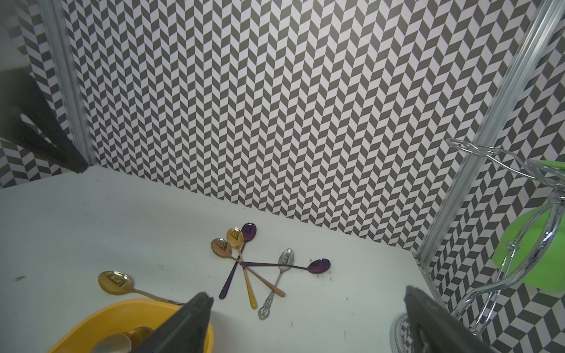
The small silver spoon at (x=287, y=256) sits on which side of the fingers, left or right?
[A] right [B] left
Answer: [B] left
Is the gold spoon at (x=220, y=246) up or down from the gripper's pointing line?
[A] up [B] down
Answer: [B] down
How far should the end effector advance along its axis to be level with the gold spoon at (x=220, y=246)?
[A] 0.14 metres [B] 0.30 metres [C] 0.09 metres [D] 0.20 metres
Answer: [B] 0.30 metres
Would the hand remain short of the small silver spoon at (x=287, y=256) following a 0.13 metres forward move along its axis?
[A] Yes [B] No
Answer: [A] Yes
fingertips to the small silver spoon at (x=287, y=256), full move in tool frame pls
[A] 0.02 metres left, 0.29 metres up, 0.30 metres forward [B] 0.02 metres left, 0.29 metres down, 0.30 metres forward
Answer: [B] 0.02 metres left, 0.29 metres down, 0.30 metres forward
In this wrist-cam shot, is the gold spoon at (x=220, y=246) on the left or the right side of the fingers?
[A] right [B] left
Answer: [B] left
